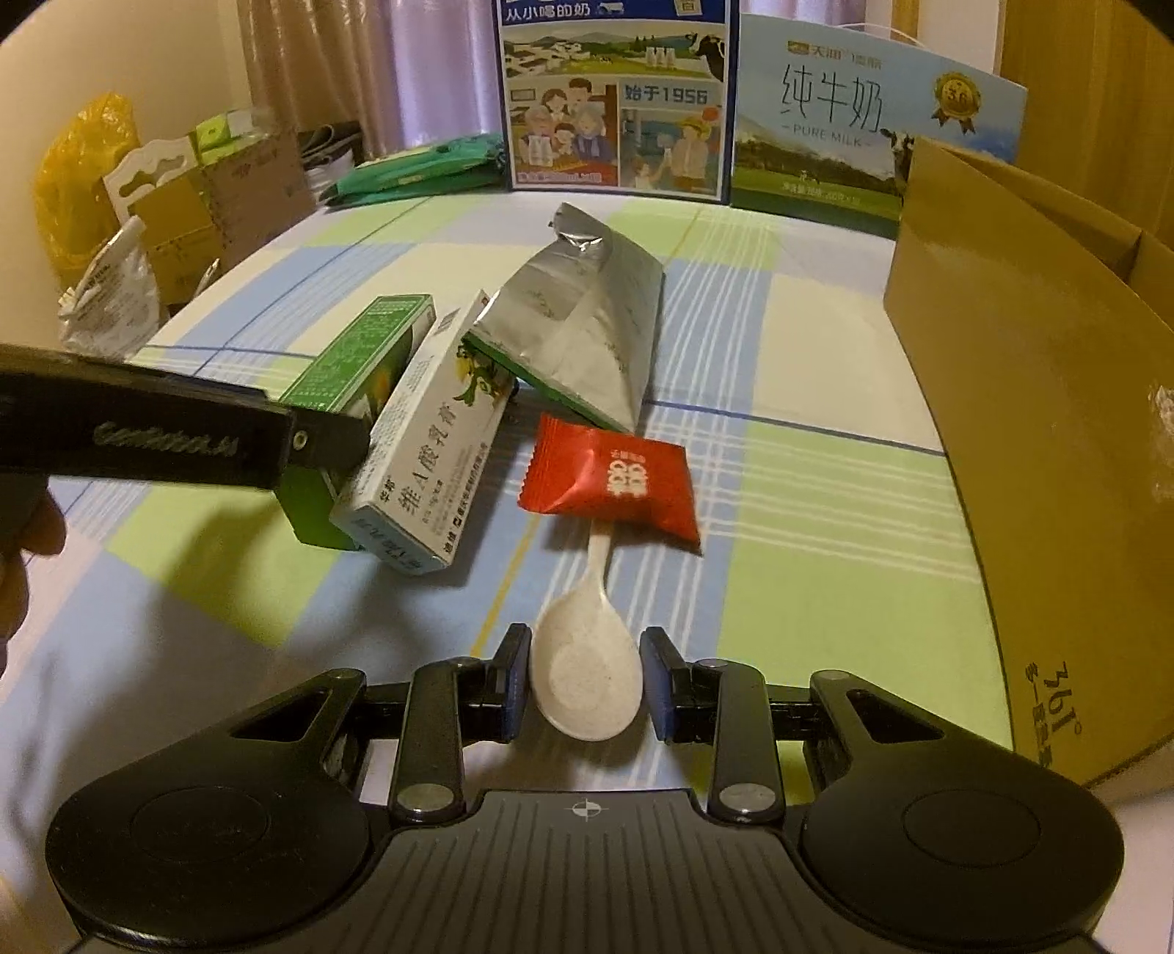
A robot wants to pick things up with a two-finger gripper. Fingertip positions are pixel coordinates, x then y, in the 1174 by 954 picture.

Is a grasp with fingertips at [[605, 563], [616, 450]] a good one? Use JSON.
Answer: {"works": true}

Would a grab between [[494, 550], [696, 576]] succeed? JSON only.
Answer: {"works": false, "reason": "slips"}

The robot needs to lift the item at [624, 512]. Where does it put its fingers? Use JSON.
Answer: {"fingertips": [[588, 594], [627, 430]]}

